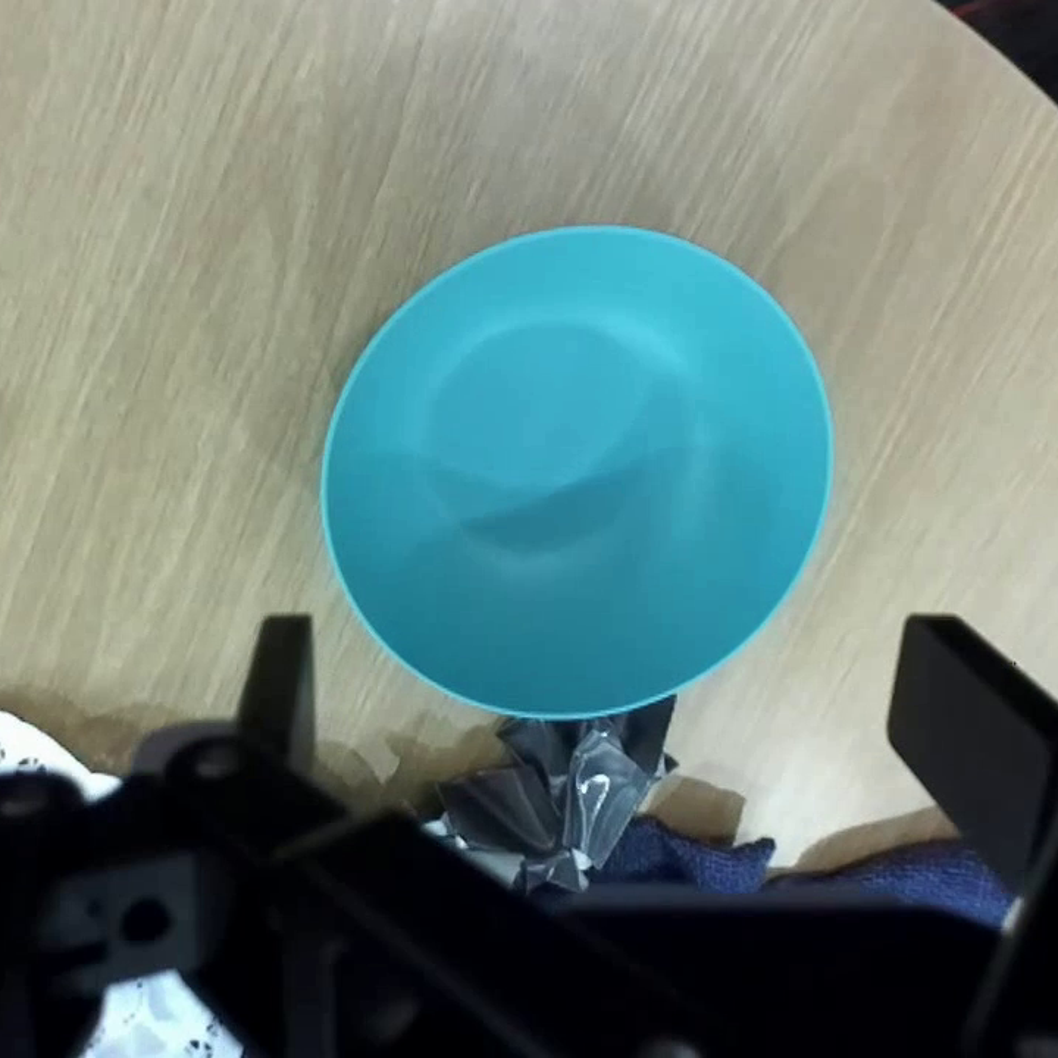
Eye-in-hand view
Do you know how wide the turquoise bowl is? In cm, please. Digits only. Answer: 17.8
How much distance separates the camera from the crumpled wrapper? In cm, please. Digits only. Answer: 45.3
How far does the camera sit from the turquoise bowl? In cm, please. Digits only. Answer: 43.4
